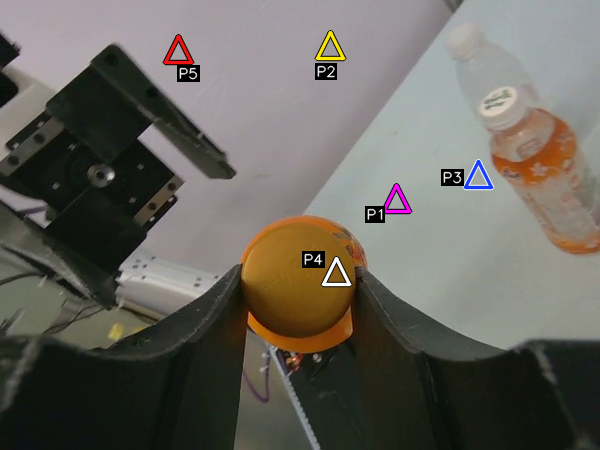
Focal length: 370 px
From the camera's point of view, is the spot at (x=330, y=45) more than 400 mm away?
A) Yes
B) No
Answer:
A
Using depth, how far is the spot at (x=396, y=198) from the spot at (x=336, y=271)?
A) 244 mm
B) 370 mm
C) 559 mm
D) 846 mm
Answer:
C
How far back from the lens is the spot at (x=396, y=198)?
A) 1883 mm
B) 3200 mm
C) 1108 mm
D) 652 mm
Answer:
D
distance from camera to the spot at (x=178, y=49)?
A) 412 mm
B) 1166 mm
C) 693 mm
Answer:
C
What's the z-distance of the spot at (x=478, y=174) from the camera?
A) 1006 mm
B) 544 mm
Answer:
B
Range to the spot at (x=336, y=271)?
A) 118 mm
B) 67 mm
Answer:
A
